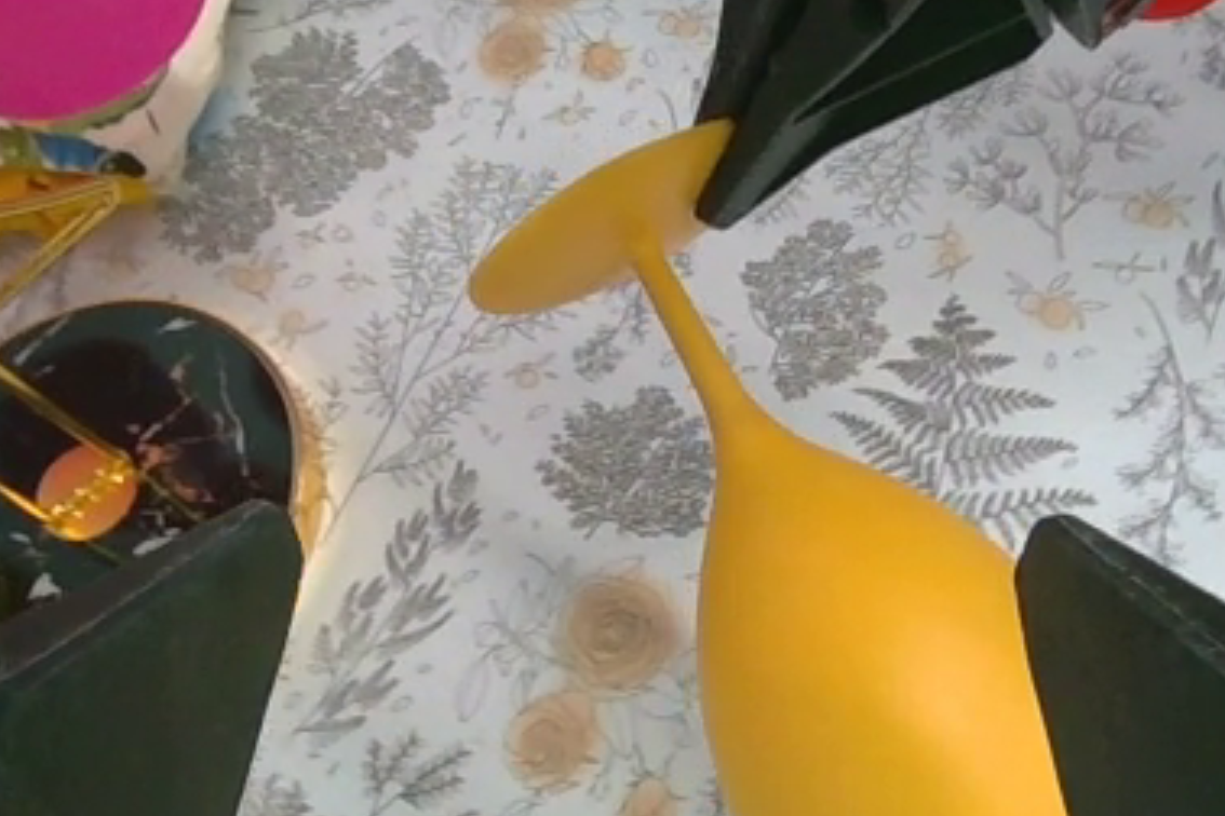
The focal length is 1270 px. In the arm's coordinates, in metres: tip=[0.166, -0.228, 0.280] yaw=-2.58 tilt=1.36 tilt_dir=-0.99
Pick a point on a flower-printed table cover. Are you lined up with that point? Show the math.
Flower-printed table cover: at (1135, 260)
Spot straight below the gripper: (695, 734)
Offset right in the image ≈ 0.155 m
Offset up in the image ≈ 0.199 m
Image right, in the arm's axes = (cos(yaw), sin(yaw)) = (cos(-2.58), sin(-2.58)) = (-0.846, -0.533)
Image up, in the arm's axes = (-sin(yaw), cos(yaw)) = (0.533, -0.846)
Move = offset right * image right + offset up * image up = 0.155 * (-0.846, -0.533) + 0.199 * (0.533, -0.846) = (-0.025, -0.251) m
New position = tip + move = (0.166, -0.228) + (-0.025, -0.251) = (0.141, -0.479) m
Distance to move = sqrt((-0.025)^2 + (-0.251)^2) = 0.252 m
Lined up (within 0.02 m)? 0.252 >= 0.02, so no
